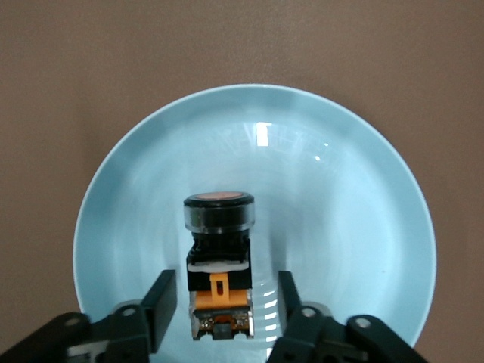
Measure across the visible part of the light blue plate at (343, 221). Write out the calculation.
True span ~ 17.9 cm
Opposite edges: (77, 223), (431, 223)
Apparent span = 431 - 77 = 354 px
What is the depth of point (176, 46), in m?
0.160
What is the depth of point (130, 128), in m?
0.164
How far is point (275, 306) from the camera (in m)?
0.169
